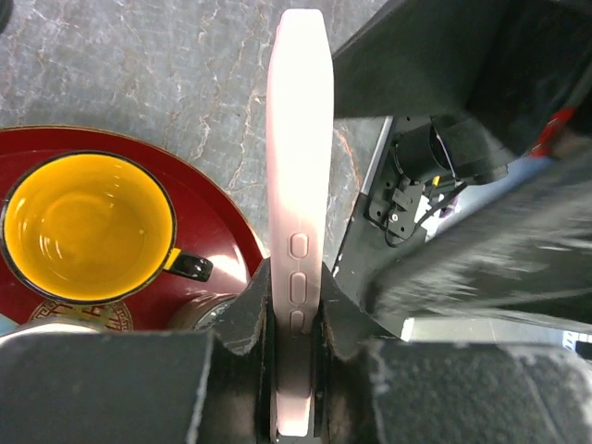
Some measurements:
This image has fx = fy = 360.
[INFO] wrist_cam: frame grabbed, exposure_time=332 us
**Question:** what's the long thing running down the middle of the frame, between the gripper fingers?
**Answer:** a long pale pink object with small buttons

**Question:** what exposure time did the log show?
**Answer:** The log shows an exposure time of 332 us.

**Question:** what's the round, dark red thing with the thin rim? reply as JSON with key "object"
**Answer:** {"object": "tray"}

**Question:** What depth does the camera see point <489, 336> at?
**Answer:** 50.2 centimeters

**Question:** Tell me which of the point at <298, 185> and the yellow cup at <88, 227> is more distant from the lens.
**Answer:** The yellow cup

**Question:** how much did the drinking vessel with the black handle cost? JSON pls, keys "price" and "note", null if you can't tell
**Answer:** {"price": null, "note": "can't tell the price from a photo"}

